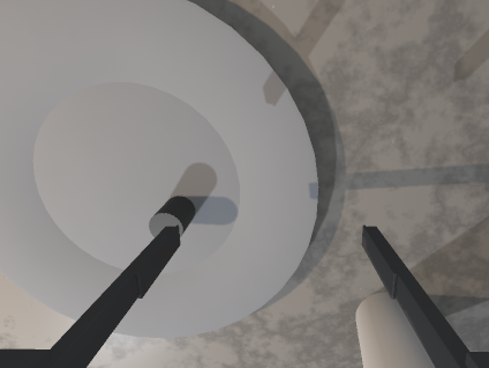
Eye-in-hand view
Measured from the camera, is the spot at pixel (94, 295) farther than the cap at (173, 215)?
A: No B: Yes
B
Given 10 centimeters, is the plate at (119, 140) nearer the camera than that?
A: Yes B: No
B
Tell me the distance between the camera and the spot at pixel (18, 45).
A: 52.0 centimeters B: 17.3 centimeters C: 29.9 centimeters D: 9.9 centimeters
B
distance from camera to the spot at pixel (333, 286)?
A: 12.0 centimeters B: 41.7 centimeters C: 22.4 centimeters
C
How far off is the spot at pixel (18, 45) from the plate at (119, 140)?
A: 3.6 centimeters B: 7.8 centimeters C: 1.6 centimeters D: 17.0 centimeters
B
